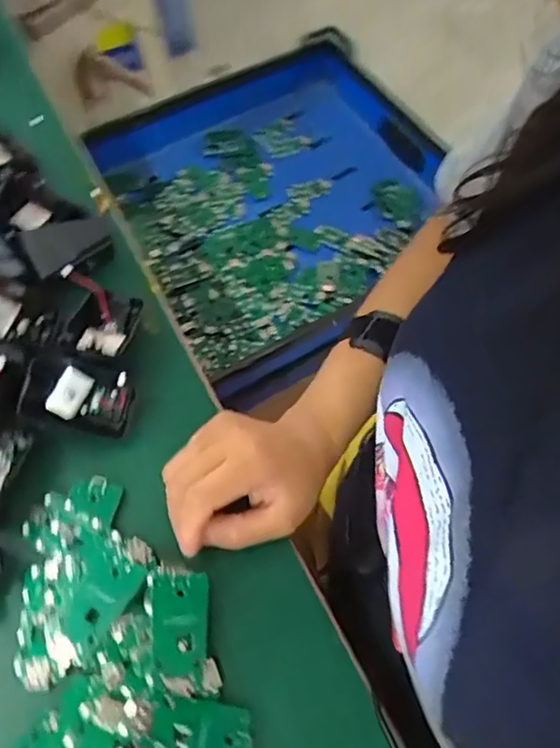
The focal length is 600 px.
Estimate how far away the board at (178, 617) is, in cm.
33.5
